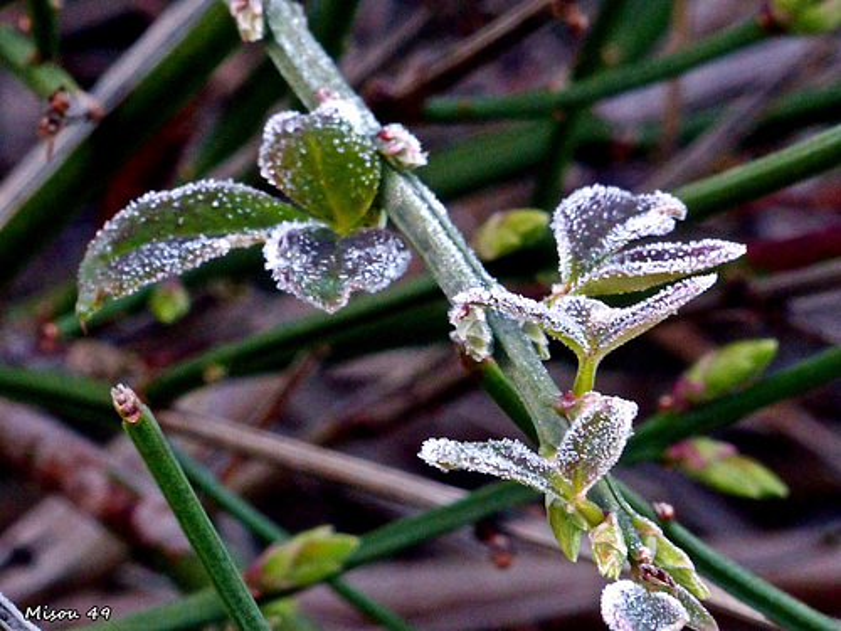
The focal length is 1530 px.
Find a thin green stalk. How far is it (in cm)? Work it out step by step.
Position in the image: (596, 83)
Edges: (428, 120), (767, 36)
Size in the image = sqrt((767 - 428)^2 + (120 - 36)^2) = 349 px
Real size ≈ 2.3 cm
Distance from the camera = focal length * real size / size in the image = 1530 * 2.3 / 349 = 10.1 cm
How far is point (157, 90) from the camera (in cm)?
8.3
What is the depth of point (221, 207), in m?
0.062
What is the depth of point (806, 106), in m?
0.120
